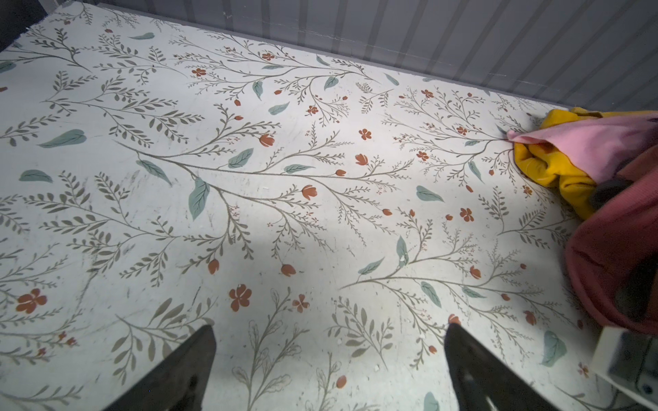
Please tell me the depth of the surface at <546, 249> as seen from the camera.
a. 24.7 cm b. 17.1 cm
a. 24.7 cm

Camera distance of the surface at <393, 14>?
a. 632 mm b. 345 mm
b. 345 mm

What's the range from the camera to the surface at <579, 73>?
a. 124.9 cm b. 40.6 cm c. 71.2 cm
b. 40.6 cm

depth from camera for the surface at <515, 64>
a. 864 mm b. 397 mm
b. 397 mm

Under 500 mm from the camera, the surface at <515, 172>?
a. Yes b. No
a. Yes

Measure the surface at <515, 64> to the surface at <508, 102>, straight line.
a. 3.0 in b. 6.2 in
a. 3.0 in

